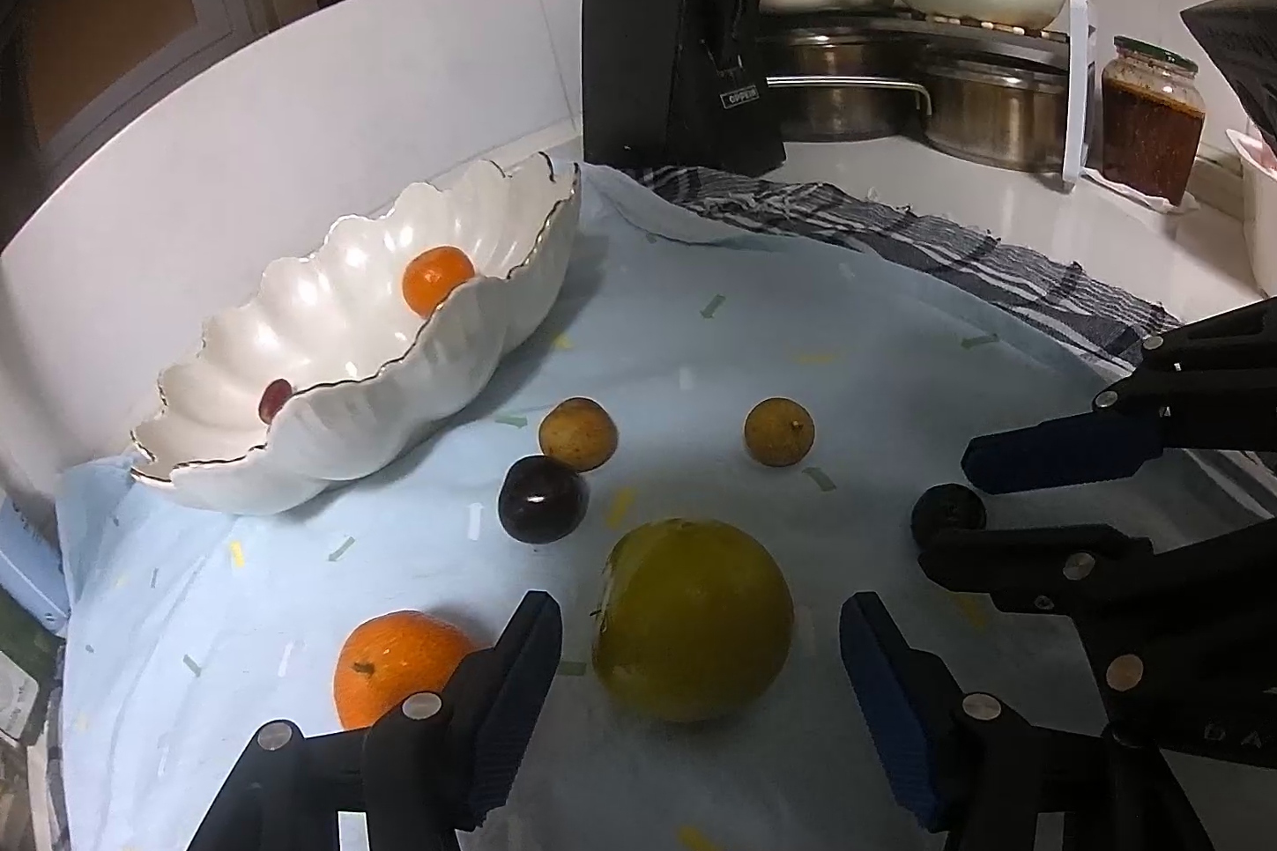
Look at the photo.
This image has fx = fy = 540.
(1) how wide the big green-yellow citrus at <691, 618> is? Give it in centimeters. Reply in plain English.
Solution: Edge to edge, the big green-yellow citrus at <691, 618> spans 4.2 centimeters.
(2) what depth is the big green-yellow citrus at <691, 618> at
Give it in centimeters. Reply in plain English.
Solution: The big green-yellow citrus at <691, 618> has a depth from the camera of 10.2 centimeters.
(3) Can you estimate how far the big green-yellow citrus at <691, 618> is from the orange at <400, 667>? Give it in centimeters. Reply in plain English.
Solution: The segment joining the orange at <400, 667> and the big green-yellow citrus at <691, 618> has a length of 7.2 centimeters.
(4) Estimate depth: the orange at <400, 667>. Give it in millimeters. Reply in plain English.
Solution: Measured from the camera, the orange at <400, 667> is 108 millimeters away.
